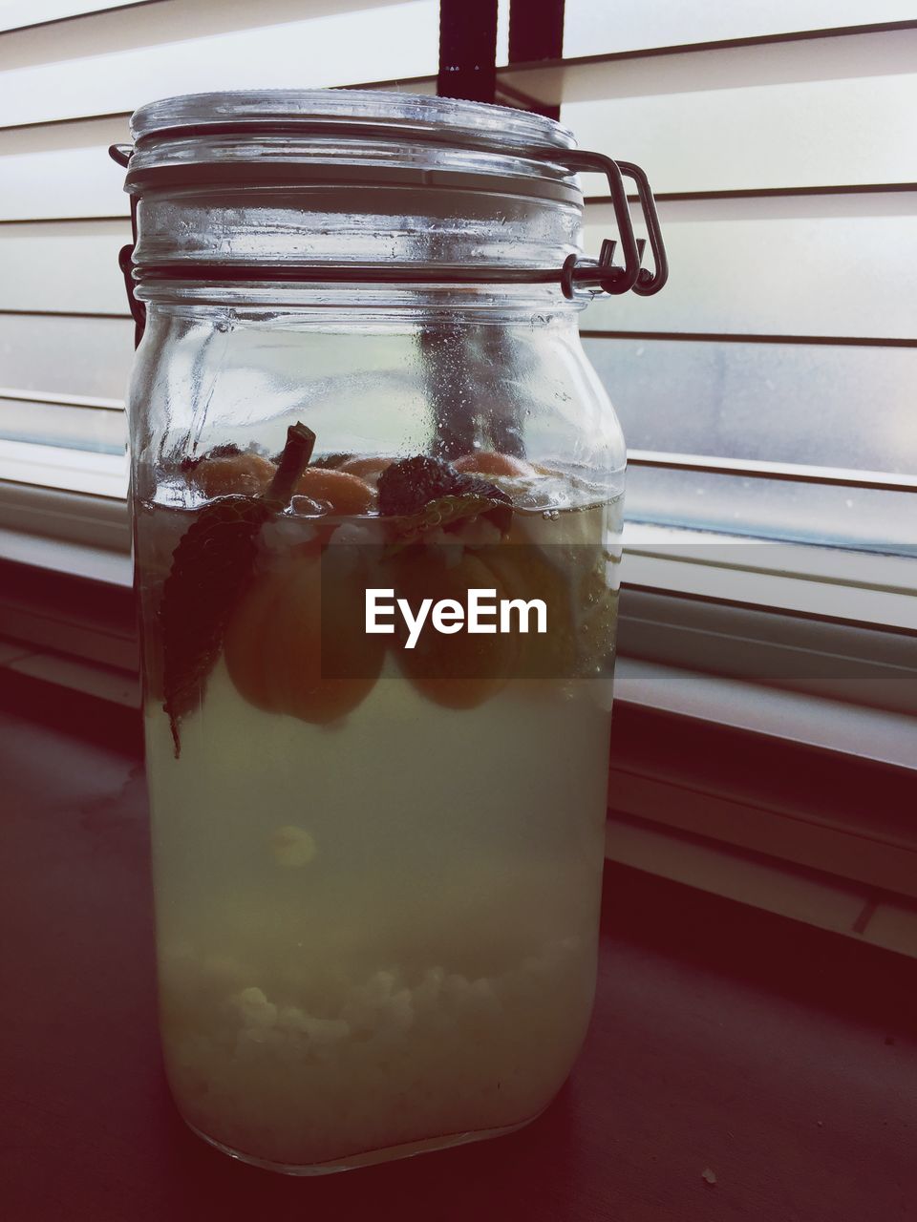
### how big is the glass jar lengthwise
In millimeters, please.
239 millimetres.

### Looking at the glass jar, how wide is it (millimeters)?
106 millimetres.

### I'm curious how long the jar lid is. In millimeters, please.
94 millimetres.

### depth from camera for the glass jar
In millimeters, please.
358 millimetres.

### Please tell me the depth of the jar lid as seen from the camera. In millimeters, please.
345 millimetres.

